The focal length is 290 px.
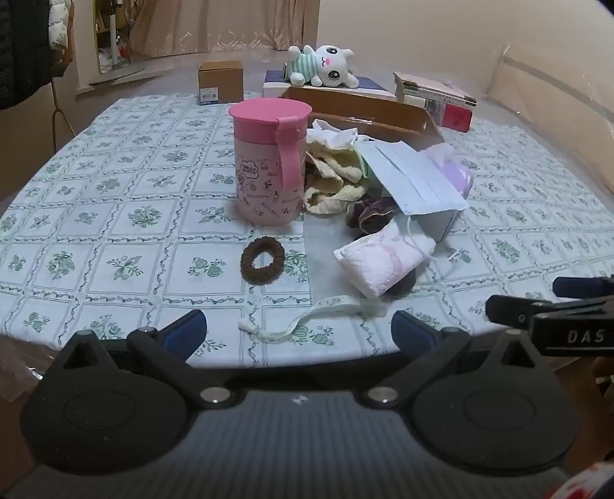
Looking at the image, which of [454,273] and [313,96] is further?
[313,96]

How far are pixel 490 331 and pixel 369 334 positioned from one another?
0.446 feet

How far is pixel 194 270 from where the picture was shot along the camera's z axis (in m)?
0.286

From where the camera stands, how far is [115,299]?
0.817 feet

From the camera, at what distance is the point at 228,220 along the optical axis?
0.348m

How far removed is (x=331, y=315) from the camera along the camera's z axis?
0.260 m

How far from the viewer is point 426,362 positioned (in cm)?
7.1

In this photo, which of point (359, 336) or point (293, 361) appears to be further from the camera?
point (359, 336)

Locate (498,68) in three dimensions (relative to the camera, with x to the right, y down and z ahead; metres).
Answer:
(1.329, -1.166, 1.292)

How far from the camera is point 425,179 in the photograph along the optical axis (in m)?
0.318

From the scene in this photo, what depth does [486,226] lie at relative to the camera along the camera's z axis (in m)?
0.371

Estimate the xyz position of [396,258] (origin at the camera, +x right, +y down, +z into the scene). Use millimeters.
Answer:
(90, 15, 258)

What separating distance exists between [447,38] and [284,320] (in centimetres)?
185.0

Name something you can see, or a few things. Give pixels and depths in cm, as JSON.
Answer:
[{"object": "dark scrunchie", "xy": [370, 214], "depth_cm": 29.0}, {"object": "pink lidded cup", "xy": [270, 159], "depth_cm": 29.0}, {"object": "mask", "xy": [413, 177], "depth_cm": 31.9}, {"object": "white strap", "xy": [276, 336], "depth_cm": 23.3}]

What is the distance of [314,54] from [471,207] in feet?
1.769

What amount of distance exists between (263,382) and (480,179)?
0.544 meters

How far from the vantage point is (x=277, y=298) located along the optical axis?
0.271 meters

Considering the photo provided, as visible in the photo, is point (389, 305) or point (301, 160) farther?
point (301, 160)
